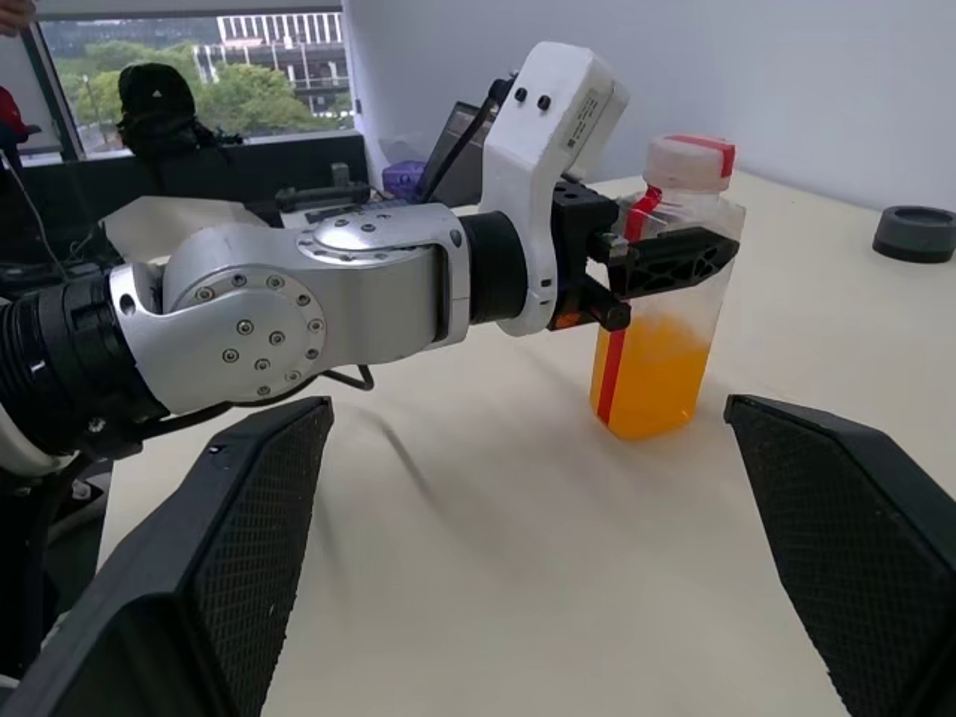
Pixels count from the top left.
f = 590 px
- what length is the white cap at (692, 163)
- Maybe 1.5 in.
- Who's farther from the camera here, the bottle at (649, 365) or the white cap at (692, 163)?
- Probably the bottle.
